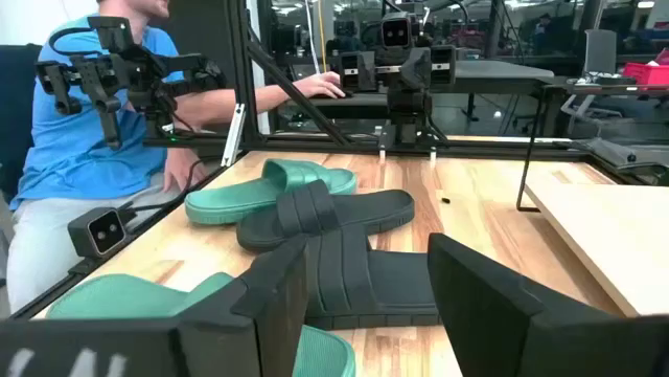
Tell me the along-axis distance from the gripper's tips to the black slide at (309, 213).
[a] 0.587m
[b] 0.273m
b
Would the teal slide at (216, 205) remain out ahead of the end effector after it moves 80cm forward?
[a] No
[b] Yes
a
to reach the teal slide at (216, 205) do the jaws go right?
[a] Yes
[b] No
b
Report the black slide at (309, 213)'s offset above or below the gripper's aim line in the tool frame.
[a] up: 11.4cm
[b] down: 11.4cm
b
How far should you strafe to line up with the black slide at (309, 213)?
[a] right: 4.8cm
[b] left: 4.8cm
b
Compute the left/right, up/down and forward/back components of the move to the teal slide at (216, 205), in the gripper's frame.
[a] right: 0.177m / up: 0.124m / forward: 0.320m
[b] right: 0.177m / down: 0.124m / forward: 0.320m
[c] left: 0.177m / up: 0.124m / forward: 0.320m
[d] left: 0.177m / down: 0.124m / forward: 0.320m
d
